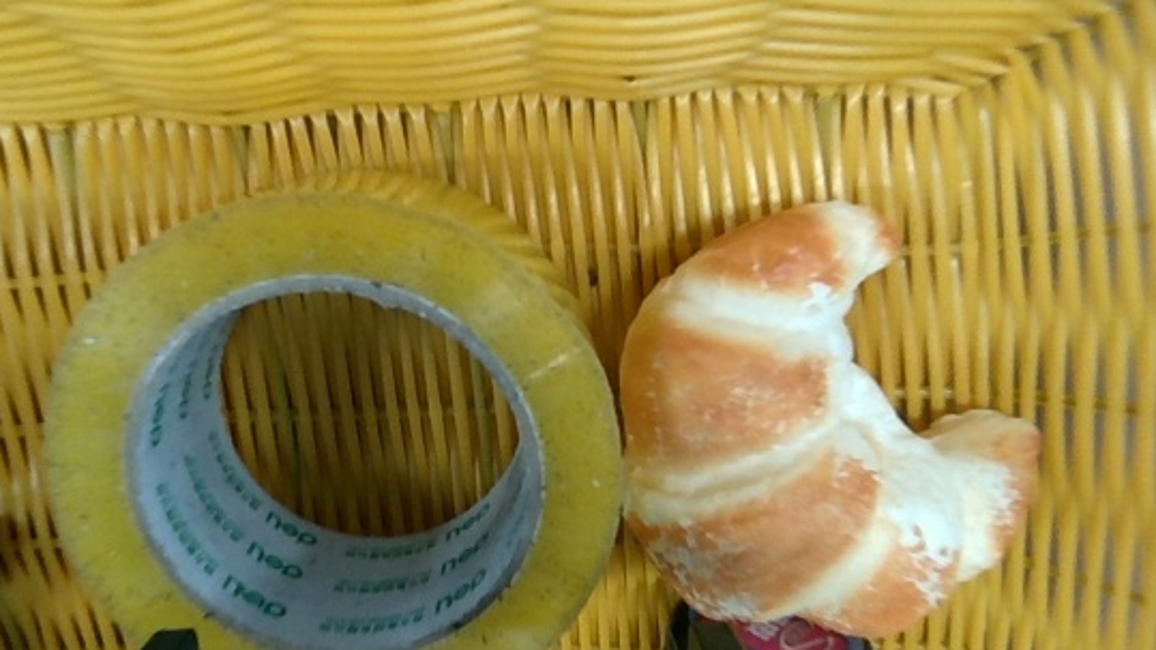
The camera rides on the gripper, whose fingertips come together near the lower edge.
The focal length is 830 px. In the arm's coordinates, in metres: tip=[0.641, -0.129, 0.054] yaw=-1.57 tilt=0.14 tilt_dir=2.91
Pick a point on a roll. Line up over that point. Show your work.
Roll: at (329, 627)
Spot straight below the gripper: (452, 601)
Gap right in the image ~ -0.027 m
Gap up in the image ~ -0.008 m
Image right, in the arm's axes = (cos(yaw), sin(yaw)) = (cos(-1.57), sin(-1.57)) = (0.001, -1.000)
Image up, in the arm's axes = (-sin(yaw), cos(yaw)) = (1.000, 0.001)
Move = gap right * image right + gap up * image up = -0.027 * (0.001, -1.000) + (-0.008) * (1.000, 0.001) = (-0.008, 0.027) m
Target = tip + move = (0.641, -0.129) + (-0.008, 0.027) = (0.633, -0.102) m
Length of the move = sqrt((-0.008)**2 + 0.027**2) = 0.028 m
Lined up already (within 0.02 m)? 0.028 >= 0.02, so no
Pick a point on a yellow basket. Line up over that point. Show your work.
Yellow basket: at (653, 33)
Spot straight below the gripper: (452, 601)
Gap right in the image ~ 0.040 m
Gap up in the image ~ 0.115 m
Image right, in the arm's axes = (cos(yaw), sin(yaw)) = (cos(-1.57), sin(-1.57)) = (0.001, -1.000)
Image up, in the arm's axes = (-sin(yaw), cos(yaw)) = (1.000, 0.001)
Move = gap right * image right + gap up * image up = 0.040 * (0.001, -1.000) + 0.115 * (1.000, 0.001) = (0.115, -0.040) m
Target = tip + move = (0.641, -0.129) + (0.115, -0.040) = (0.756, -0.169) m
Length of the move = sqrt(0.115**2 + (-0.040)**2) = 0.122 m
Lined up already (within 0.02 m)? 0.122 >= 0.02, so no
